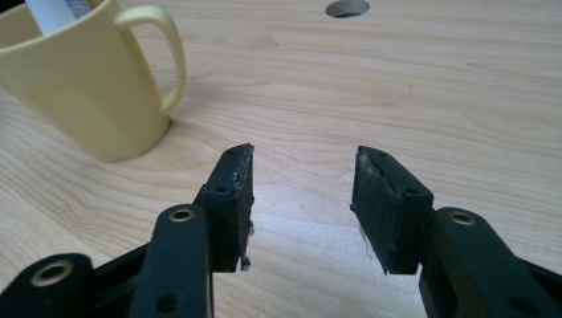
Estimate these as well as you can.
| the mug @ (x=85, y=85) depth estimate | 7in |
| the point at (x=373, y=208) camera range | 4in |
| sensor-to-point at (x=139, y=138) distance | 9in |
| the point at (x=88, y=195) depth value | 8in |
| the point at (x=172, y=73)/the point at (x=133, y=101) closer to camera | The point at (x=133, y=101) |
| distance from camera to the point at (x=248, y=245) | 6in |
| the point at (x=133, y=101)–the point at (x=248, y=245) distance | 5in |
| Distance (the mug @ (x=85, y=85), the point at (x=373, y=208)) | 7in |
